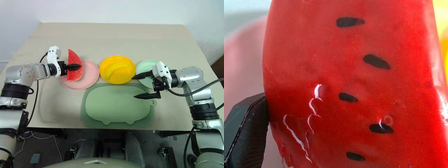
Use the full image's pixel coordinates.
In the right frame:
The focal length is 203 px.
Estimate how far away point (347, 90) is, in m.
0.06
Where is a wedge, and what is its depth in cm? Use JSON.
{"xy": [359, 86], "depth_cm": 6.1}
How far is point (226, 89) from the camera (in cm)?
11.3
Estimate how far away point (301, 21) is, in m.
0.07
